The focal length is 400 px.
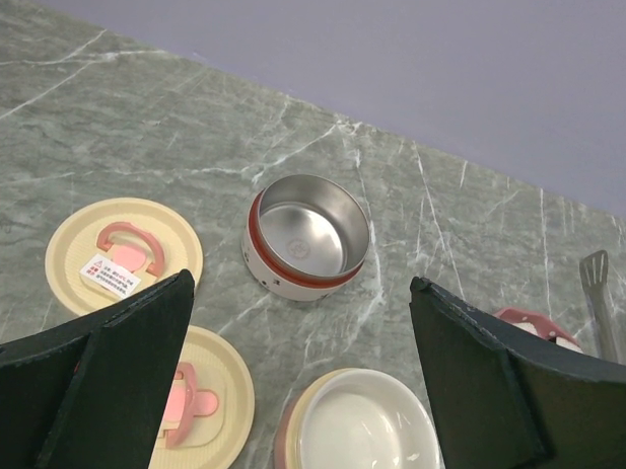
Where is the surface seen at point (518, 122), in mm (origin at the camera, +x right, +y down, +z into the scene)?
(287, -157, 548)

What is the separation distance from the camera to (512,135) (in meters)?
0.567

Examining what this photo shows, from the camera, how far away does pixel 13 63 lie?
39.5cm

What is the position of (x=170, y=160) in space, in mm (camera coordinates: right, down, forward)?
(-144, -75, 403)

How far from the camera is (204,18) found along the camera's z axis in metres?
0.456

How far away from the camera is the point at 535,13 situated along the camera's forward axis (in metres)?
0.428

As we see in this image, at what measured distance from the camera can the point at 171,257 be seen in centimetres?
33.9

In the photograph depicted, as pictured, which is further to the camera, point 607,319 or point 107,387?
point 607,319

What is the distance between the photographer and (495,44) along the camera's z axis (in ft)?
1.516

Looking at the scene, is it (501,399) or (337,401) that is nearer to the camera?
(501,399)

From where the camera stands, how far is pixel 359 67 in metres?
0.496

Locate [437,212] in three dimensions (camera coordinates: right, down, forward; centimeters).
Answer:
(16.2, -2.9, 51.3)

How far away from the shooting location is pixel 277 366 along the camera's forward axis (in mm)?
336

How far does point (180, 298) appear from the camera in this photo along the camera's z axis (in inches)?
5.42

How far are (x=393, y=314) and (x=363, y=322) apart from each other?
0.122ft

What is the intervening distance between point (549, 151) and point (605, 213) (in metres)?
0.198

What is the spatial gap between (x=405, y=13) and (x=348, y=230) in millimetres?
254

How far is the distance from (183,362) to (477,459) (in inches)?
9.41

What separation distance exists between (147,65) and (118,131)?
0.111m

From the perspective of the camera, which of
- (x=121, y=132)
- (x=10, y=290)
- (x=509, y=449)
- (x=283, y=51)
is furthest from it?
(x=283, y=51)

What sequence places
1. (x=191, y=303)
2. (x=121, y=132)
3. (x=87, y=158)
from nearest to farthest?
(x=191, y=303)
(x=87, y=158)
(x=121, y=132)

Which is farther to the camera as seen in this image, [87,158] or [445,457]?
[87,158]

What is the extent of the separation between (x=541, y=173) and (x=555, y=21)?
0.253 metres
